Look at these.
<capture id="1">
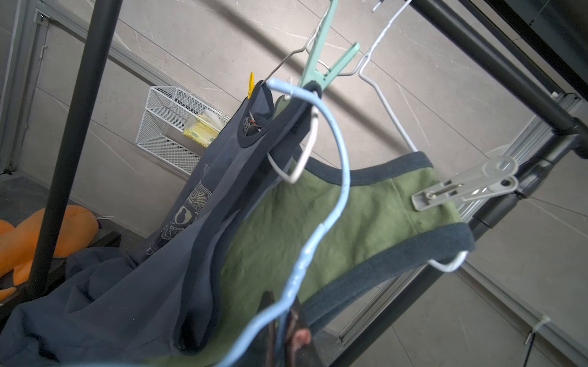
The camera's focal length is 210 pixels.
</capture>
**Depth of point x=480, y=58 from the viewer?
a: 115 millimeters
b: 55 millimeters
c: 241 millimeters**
c

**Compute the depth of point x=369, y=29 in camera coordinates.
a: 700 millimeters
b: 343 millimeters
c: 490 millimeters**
c

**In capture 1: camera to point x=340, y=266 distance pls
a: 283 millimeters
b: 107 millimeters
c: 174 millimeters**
c

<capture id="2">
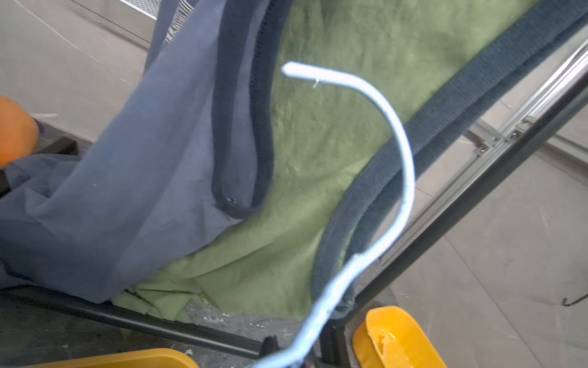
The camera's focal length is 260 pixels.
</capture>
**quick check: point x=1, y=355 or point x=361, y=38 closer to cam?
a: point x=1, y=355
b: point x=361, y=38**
b

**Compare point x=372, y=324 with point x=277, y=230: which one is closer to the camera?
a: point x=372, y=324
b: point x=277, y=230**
b

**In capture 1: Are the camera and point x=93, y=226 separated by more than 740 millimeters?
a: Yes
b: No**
b

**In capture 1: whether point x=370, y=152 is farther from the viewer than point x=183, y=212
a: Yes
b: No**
a

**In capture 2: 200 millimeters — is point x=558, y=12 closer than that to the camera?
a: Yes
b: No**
a

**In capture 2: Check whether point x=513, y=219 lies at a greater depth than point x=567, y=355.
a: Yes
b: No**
a

